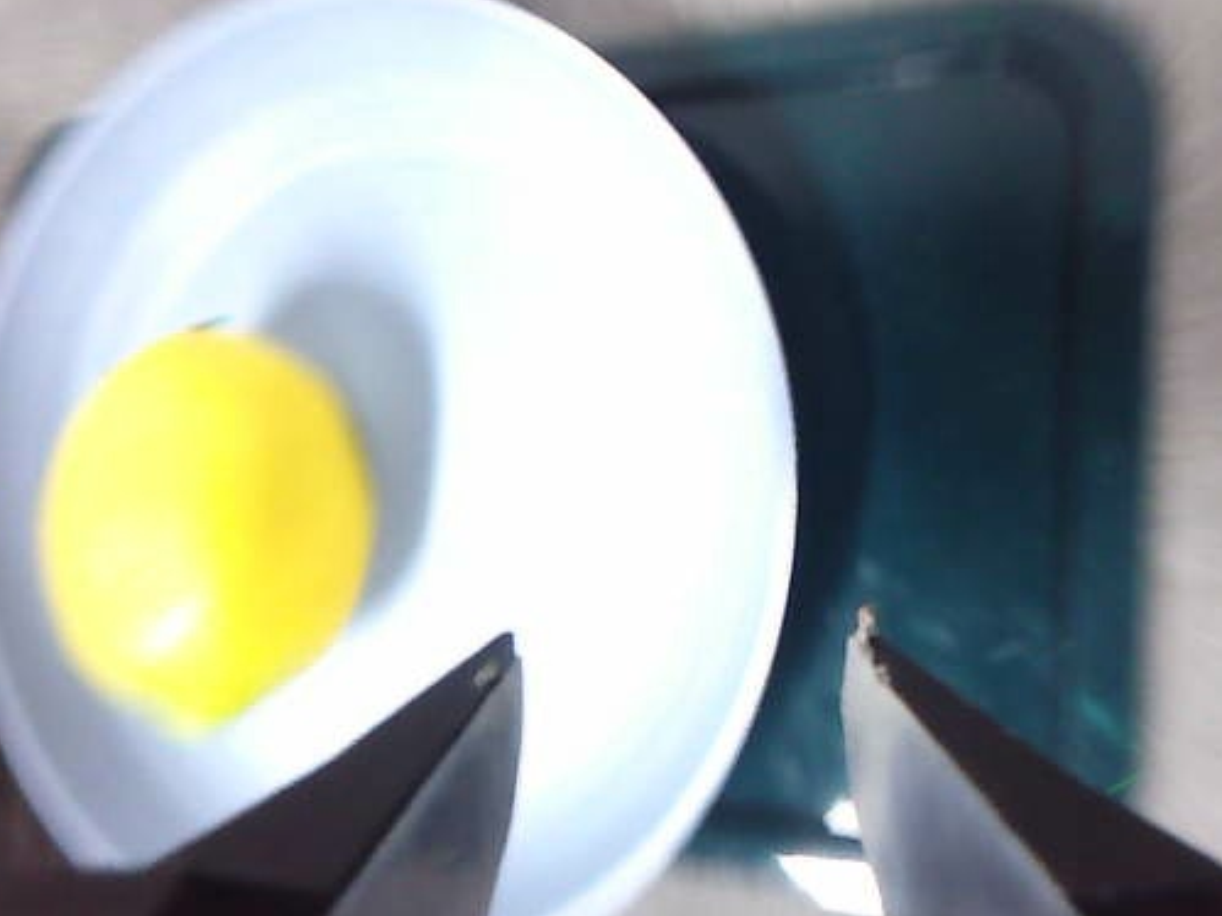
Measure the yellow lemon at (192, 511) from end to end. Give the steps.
Real size ≈ 6.4 cm
Opposite edges: (98, 382), (304, 665)
Size in pixels = √((304 - 98)² + (665 - 382)²) = 350 px
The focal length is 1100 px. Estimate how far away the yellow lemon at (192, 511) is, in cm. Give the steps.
Distance from the camera = focal length × real size / size in pixels = 1100 × 6.4 / 350 = 20.1 cm
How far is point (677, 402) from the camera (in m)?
0.208
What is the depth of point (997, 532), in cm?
19.7
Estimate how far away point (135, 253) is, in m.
0.247
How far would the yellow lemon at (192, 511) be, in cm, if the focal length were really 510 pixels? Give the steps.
Distance from the camera = focal length × real size / size in pixels = 510 × 6.4 / 350 = 9.3 cm
